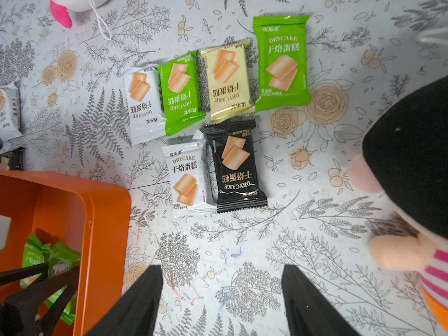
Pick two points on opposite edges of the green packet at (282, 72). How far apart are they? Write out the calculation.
Real span ≈ 8.2 cm
Edges: (281, 16), (283, 105)
Span in pixels = √((283 - 281)² + (105 - 16)²) = 89 px
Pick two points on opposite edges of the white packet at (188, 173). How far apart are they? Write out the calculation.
Real span ≈ 4.3 cm
Edges: (170, 177), (206, 171)
Span in pixels = √((206 - 170)² + (177 - 171)²) = 36 px
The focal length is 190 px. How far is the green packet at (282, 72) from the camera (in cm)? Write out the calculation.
Depth = focal length · real span / span in pixels = 190 · 8.2 / 89 = 17.5 cm
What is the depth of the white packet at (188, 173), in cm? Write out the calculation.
Depth = focal length · real span / span in pixels = 190 · 4.3 / 36 = 22.7 cm
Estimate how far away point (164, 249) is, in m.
0.233
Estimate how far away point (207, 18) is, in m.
0.222
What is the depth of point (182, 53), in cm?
23.0
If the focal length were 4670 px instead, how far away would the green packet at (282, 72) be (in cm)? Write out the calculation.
Depth = focal length · real span / span in pixels = 4670 · 8.2 / 89 = 430.3 cm
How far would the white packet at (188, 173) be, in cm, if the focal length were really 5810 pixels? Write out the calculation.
Depth = focal length · real span / span in pixels = 5810 · 4.3 / 36 = 694.0 cm
